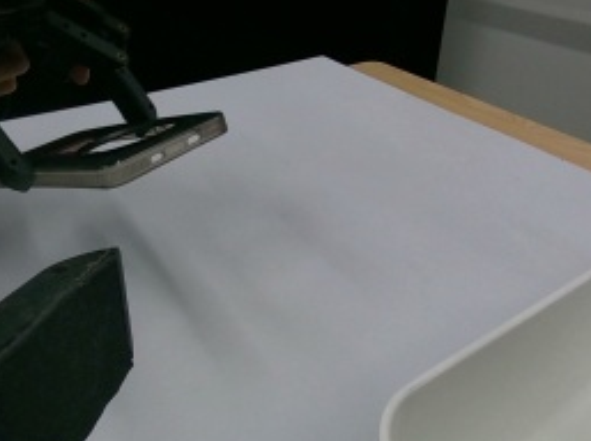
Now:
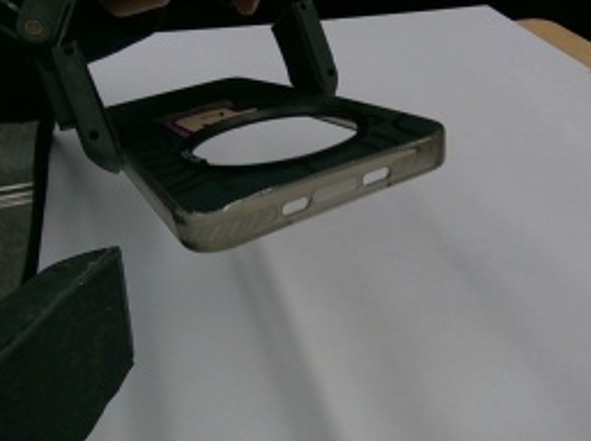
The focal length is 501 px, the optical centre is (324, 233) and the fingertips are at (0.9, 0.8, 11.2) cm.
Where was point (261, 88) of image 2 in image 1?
[106, 129]
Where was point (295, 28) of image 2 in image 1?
[122, 85]
